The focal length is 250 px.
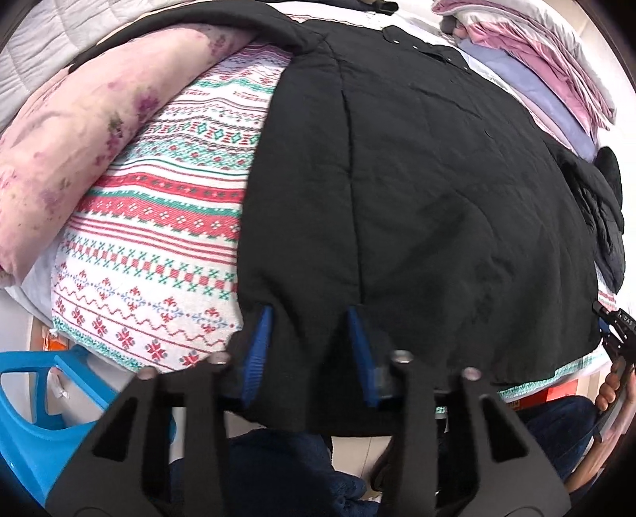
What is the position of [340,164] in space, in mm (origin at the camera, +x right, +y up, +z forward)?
(27, 70, 186)

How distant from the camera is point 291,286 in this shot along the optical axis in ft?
0.435

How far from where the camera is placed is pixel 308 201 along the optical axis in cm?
16.2

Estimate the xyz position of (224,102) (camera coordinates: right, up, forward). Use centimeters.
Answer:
(-8.8, 16.2, 21.7)

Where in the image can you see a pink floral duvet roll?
[72,151]

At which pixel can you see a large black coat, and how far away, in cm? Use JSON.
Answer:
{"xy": [418, 178], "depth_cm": 19.8}

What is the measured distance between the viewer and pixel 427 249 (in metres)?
0.154

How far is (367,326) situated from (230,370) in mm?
58

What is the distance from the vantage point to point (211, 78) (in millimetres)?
231

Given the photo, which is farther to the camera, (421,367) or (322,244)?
(322,244)

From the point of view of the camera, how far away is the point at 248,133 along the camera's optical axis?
7.92 inches

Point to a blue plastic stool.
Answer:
[35, 417]

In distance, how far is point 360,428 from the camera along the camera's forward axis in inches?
4.33

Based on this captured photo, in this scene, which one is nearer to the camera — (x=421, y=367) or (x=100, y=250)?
(x=421, y=367)

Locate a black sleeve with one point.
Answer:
(604, 207)

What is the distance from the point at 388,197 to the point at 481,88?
1.557ft

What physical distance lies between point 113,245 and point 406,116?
32.2cm

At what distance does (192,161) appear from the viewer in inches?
7.13

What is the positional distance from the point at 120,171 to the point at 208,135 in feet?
0.302

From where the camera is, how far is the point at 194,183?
0.568 ft

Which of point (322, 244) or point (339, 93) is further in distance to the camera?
point (339, 93)
